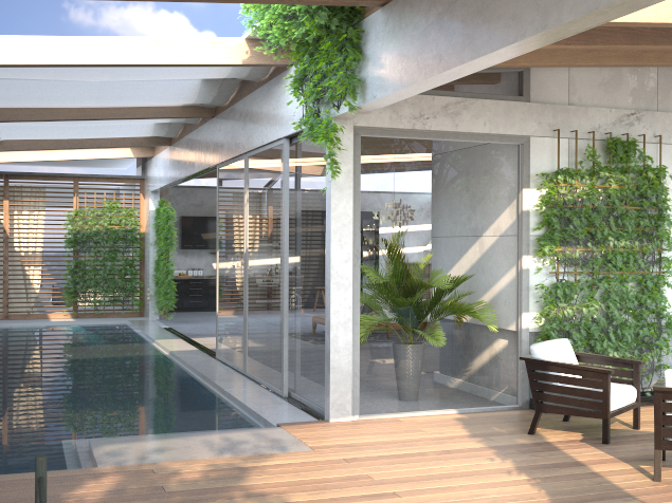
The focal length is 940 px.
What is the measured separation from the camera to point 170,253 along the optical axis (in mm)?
19291

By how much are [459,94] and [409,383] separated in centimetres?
274

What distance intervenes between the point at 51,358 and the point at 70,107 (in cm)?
367

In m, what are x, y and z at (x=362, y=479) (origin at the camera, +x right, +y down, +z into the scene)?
(0.18, 1.53, 6.31)

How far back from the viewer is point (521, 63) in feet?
27.5

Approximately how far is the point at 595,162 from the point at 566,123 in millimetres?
487

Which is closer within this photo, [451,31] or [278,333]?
[451,31]

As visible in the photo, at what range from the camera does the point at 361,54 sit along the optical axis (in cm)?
760

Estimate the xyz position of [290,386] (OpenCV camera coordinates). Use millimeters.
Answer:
(-477, 1425, 9973)

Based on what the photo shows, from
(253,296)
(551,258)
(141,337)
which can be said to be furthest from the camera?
(141,337)

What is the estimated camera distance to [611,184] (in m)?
9.09

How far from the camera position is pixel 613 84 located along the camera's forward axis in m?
9.32

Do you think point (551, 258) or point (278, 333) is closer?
point (551, 258)

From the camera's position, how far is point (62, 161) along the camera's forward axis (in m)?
20.6

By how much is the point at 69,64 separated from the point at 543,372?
517cm

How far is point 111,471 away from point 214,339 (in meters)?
9.46

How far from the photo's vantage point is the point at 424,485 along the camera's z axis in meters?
6.13

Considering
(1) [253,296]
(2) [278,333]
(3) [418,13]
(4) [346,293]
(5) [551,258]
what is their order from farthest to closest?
(1) [253,296] → (2) [278,333] → (5) [551,258] → (4) [346,293] → (3) [418,13]

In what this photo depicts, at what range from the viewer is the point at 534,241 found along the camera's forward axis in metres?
9.05

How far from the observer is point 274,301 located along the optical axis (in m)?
10.3

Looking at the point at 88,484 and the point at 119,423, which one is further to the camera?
the point at 119,423

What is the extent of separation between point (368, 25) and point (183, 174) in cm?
910

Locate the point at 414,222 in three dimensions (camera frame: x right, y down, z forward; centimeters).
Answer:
(73, -27, 868)
